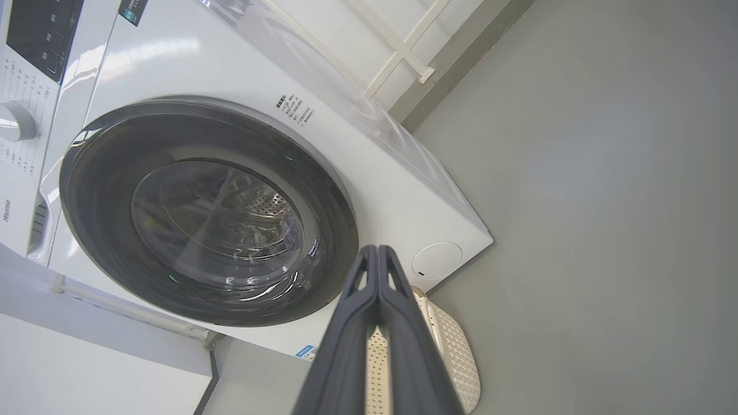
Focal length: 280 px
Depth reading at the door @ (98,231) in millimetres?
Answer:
425 millimeters
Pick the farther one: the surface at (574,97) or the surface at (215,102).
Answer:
the surface at (574,97)
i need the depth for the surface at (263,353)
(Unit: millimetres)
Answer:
1166 millimeters
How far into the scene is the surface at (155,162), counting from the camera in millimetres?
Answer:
394 millimeters
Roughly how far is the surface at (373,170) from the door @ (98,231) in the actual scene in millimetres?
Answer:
439 millimeters
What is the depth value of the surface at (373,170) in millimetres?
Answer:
446 millimeters
